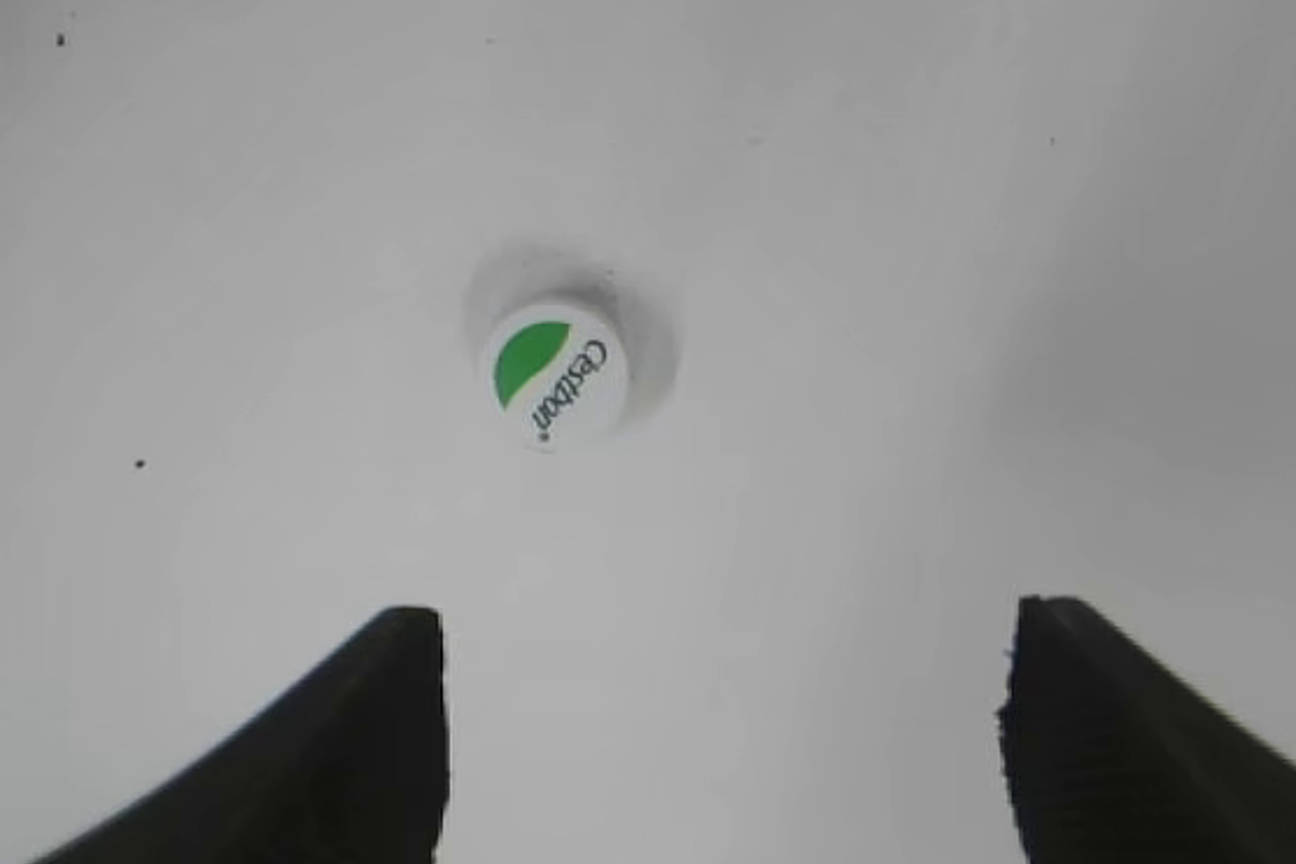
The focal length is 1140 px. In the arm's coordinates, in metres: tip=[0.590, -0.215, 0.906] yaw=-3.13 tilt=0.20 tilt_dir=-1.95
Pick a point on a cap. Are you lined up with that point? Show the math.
Cap: pixel (558, 378)
Where the gripper would land: (677, 426)
Error right in the image ~ -0.025 m
Error up in the image ~ 0.013 m
Image right, in the arm's axes = (cos(yaw), sin(yaw)) = (cos(-3.13), sin(-3.13)) = (-1.000, -0.012)
Image up, in the arm's axes = (-sin(yaw), cos(yaw)) = (0.012, -1.000)
Move = error right * image right + error up * image up = -0.025 * (-1.000, -0.012) + 0.013 * (0.012, -1.000) = (0.025, -0.013) m
Target = tip + move = (0.590, -0.215) + (0.025, -0.013) = (0.615, -0.228) m
Length of the move = sqrt(0.025**2 + (-0.013)**2) = 0.028 m
Lined up (within 0.02 m)? 0.028 >= 0.02, so no
